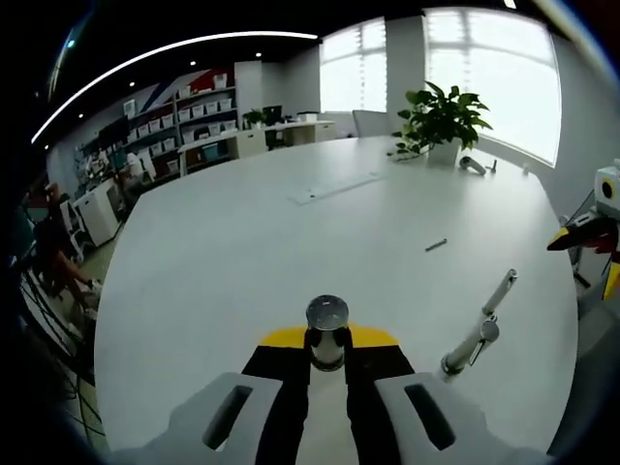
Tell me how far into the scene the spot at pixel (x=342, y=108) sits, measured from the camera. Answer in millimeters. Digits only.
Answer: 3383
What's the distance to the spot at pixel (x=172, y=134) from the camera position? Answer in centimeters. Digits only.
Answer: 335.1
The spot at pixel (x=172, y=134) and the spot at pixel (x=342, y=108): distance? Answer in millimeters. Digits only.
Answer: 3862
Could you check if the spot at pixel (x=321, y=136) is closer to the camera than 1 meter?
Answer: nope
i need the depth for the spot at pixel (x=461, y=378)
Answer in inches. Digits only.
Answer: 5.0
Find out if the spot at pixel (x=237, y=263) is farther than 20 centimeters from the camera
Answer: yep
